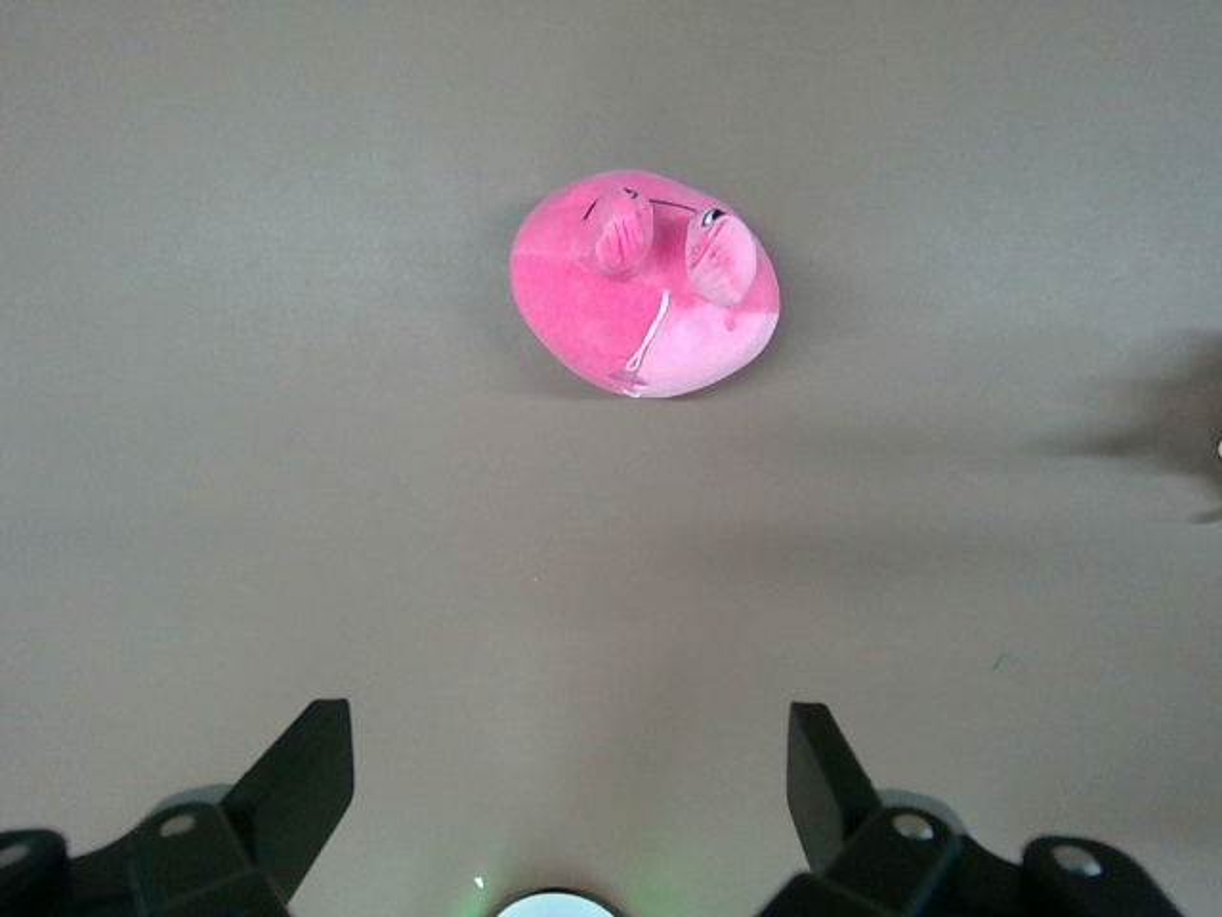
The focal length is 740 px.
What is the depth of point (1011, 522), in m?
0.625
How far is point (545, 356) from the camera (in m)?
0.605
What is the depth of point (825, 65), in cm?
56.1
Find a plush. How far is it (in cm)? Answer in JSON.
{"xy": [642, 281], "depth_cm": 45.5}
